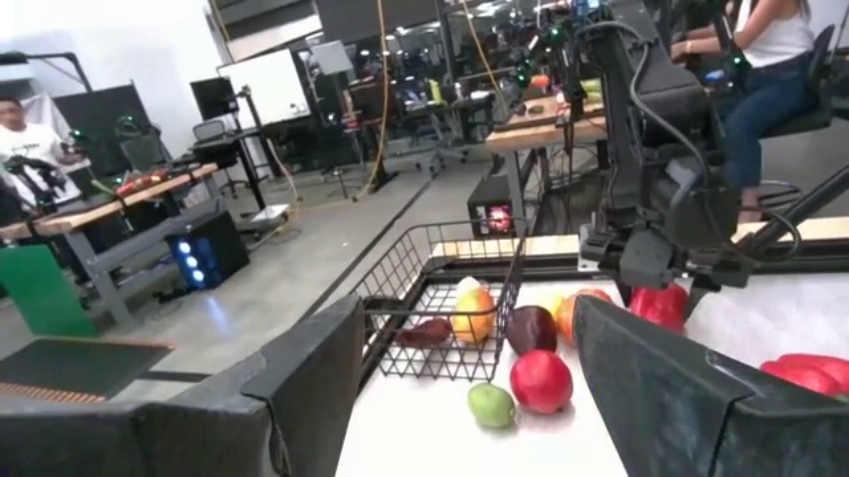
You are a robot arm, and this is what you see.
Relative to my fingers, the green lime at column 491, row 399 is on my right.
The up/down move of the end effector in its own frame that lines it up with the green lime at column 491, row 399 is 27 centimetres down.
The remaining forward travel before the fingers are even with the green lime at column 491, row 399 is 29 centimetres.
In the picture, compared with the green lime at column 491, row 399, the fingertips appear higher.
